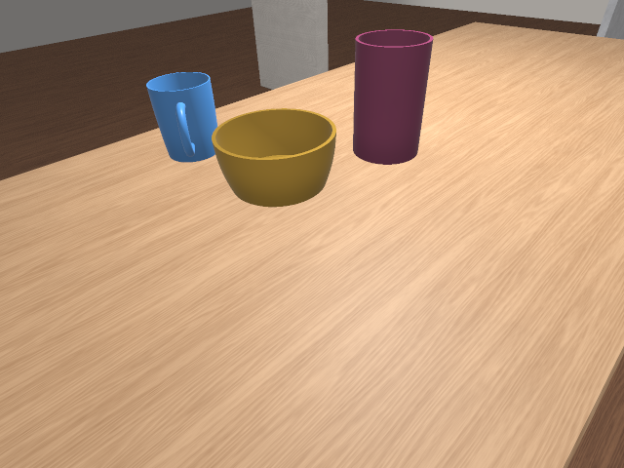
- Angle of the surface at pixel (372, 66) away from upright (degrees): 0 degrees
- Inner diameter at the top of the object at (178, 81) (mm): 72 mm
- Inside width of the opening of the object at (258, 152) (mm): 125 mm
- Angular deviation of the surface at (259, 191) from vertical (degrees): 14 degrees
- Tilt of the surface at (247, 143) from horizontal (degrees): 78 degrees
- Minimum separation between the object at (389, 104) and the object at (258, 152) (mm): 43 mm
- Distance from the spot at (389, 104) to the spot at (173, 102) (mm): 248 mm
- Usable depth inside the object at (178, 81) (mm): 88 mm
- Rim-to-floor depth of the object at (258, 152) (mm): 55 mm
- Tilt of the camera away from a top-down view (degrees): 52 degrees
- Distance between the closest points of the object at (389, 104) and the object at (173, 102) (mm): 175 mm
